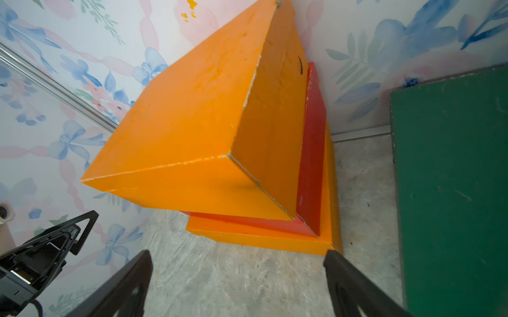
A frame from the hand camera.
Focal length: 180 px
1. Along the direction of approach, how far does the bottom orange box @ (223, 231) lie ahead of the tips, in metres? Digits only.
0.215
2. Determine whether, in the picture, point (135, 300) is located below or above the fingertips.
Below.
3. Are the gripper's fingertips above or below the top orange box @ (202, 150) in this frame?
Below.
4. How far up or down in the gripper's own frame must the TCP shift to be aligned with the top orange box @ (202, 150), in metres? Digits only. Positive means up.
0.036
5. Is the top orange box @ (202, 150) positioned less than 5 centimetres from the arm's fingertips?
Nope.
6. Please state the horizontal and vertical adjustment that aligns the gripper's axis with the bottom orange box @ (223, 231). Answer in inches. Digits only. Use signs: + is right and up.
[-1.8, -8.5]
